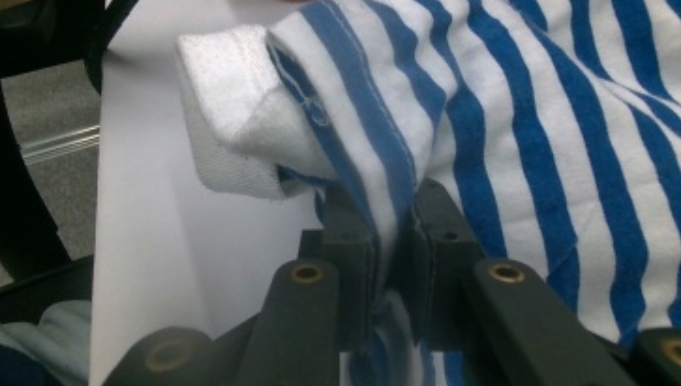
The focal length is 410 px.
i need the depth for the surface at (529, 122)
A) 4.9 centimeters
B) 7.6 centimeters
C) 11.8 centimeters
C
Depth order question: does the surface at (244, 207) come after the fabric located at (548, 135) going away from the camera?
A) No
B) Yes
B
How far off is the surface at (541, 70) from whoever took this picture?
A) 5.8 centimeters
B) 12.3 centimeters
B
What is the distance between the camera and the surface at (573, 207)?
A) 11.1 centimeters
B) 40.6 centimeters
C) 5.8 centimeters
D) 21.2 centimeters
A
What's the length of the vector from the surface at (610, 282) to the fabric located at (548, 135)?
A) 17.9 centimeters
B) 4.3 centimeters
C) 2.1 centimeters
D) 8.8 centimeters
B
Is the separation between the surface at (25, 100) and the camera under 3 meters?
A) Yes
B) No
A
